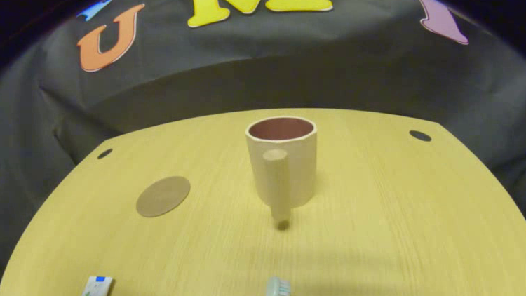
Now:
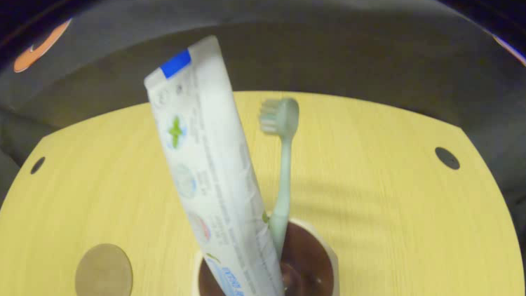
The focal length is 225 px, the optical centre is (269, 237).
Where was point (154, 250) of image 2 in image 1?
[211, 175]
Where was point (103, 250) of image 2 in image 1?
[168, 179]
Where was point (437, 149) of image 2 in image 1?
[411, 131]
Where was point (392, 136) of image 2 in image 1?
[373, 125]
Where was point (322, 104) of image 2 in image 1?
[324, 114]
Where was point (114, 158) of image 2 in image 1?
[182, 140]
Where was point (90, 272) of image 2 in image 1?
[154, 191]
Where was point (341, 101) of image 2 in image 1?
[338, 111]
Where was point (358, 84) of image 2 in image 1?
[347, 98]
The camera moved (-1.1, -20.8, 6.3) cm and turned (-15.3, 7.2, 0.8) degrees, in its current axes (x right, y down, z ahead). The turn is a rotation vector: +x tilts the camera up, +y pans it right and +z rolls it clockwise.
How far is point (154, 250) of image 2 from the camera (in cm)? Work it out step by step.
In image 1: (211, 175)
Lens distortion: too large to triangulate
Depth ≈ 21.6 cm
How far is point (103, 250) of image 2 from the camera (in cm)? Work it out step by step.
In image 1: (168, 179)
Lens distortion: too large to triangulate
Depth ≈ 21.3 cm
